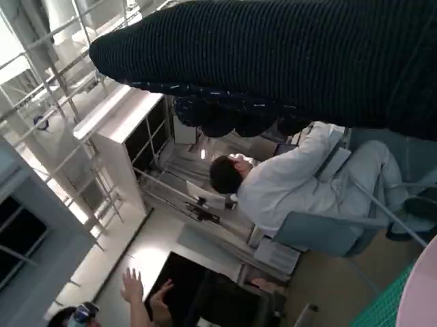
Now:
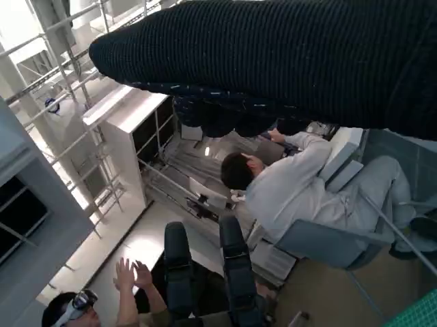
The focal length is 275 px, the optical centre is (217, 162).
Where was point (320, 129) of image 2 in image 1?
hidden
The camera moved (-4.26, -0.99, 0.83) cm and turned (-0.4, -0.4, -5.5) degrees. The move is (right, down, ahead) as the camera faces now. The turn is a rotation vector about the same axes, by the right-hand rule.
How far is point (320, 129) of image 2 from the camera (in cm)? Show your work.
Match in image 1: hidden, so can't triangulate
Depth ≈ 192.2 cm
